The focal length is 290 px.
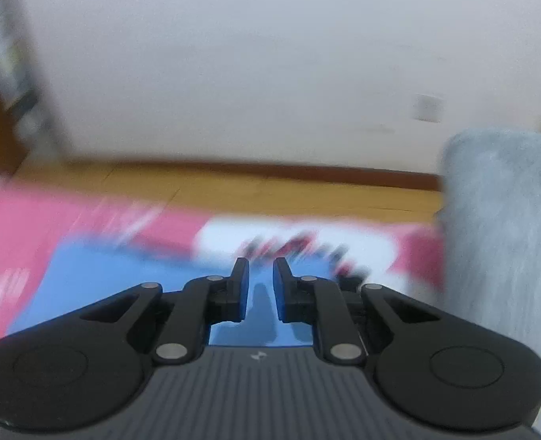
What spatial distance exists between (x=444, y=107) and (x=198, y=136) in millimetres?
1065

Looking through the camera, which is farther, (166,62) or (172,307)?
(166,62)

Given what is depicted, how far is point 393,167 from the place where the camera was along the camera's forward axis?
119.0 centimetres

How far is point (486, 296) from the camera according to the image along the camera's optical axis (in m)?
0.10

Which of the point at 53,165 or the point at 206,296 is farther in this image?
the point at 53,165

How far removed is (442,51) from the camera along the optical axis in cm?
76.6

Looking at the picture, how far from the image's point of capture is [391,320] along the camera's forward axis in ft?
0.23

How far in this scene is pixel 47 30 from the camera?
932 millimetres

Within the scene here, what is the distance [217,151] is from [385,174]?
77.4 centimetres

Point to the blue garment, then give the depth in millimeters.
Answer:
[126, 276], 240 millimeters

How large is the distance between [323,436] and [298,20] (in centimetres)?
106.8

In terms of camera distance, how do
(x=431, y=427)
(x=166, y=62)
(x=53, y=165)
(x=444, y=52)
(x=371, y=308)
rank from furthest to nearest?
(x=53, y=165) > (x=166, y=62) > (x=444, y=52) > (x=371, y=308) > (x=431, y=427)

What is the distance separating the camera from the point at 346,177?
1.28m

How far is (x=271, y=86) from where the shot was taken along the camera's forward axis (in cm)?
104.7

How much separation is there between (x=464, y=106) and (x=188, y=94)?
113.1 cm

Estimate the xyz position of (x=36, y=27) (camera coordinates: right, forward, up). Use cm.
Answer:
(-121.2, 91.4, 97.5)

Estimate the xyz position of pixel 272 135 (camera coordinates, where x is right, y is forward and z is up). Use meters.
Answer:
(0.010, 1.212, 0.355)

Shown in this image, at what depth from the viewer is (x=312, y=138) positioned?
1.18 m
